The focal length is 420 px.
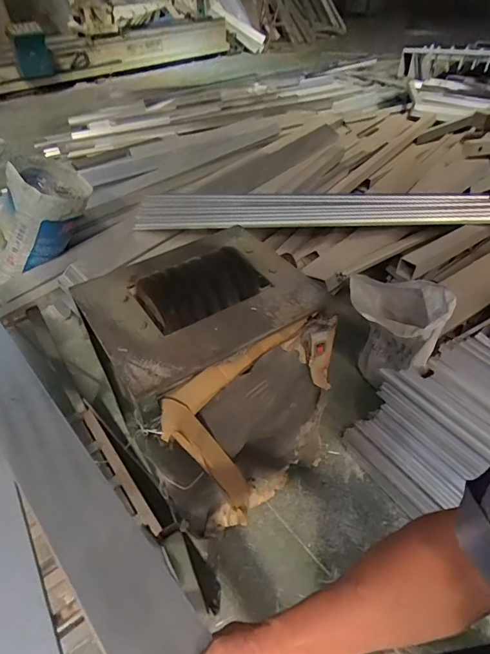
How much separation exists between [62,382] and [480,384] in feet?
4.915

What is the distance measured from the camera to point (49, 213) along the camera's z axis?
184.7 centimetres

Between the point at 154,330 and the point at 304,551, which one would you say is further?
the point at 304,551

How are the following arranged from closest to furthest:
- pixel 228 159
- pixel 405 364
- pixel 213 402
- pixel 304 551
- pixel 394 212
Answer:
pixel 213 402, pixel 304 551, pixel 405 364, pixel 394 212, pixel 228 159

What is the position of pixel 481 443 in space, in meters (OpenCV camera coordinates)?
(0.730, 0.358, 1.291)

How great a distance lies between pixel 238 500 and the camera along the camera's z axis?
110.6 centimetres

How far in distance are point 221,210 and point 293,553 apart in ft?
4.752

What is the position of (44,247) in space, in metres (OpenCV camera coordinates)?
(-0.970, -0.381, 2.025)

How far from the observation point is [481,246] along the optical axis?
214.4cm

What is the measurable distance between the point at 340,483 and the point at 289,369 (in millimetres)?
639

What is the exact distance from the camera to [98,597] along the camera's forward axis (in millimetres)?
566

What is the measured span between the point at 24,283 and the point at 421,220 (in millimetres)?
1892

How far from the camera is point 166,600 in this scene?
22.77 inches

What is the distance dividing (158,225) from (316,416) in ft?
3.914

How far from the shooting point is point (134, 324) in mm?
1033

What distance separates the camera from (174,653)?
1.768 ft

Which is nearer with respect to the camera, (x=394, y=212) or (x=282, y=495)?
(x=282, y=495)

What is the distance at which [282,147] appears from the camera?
253.7 centimetres

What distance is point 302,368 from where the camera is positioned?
3.805 feet

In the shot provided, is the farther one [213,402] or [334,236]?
[334,236]

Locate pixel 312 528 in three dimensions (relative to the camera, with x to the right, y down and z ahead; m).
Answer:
(0.226, 0.677, 1.408)

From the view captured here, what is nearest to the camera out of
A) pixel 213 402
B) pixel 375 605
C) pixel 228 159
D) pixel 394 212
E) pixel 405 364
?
pixel 375 605

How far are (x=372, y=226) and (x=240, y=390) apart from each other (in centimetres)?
125.8
